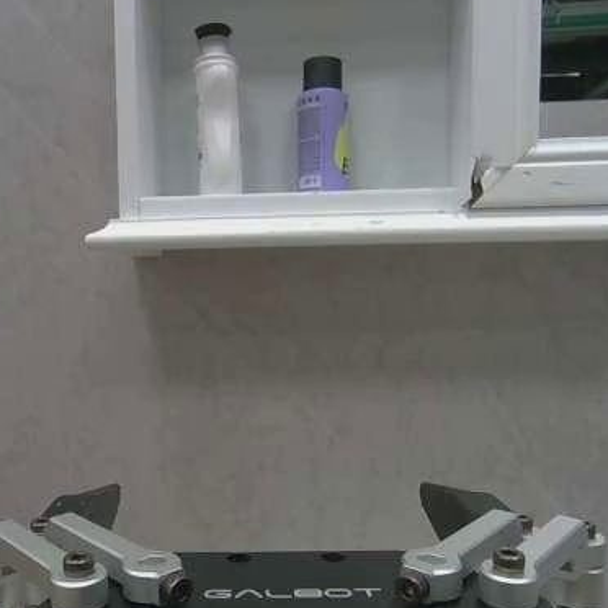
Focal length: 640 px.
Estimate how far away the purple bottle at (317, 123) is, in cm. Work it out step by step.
True size ≈ 4.4 cm
Opposite edges: (298, 123), (348, 123)
Apparent size = 348 − 298 = 50 px
Depth = focal length × true size / apparent size = 640 × 4.4 / 50 = 56.3 cm
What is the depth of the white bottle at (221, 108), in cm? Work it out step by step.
True size ≈ 3.4 cm
Opposite edges: (198, 109), (237, 108)
Apparent size = √((237 − 198)² + (109 − 108)²) = 39 px
Depth = focal length × true size / apparent size = 640 × 3.4 / 39 = 55.8 cm
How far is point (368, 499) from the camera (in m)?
0.627
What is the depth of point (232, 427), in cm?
63.8
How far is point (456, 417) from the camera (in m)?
0.608
